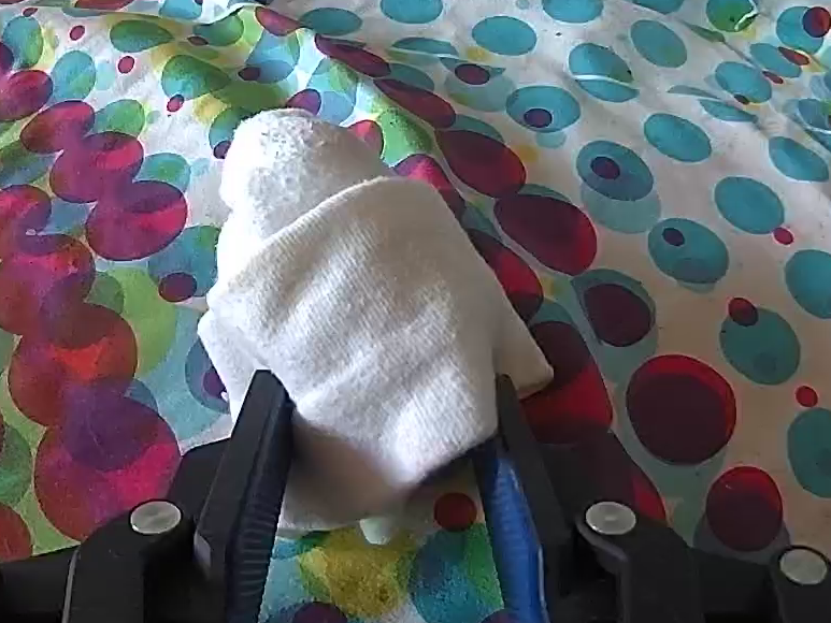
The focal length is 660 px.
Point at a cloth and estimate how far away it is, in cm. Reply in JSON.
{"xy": [355, 289], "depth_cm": 11.0}
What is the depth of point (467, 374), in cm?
10.5
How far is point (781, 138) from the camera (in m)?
0.200
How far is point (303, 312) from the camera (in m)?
0.109
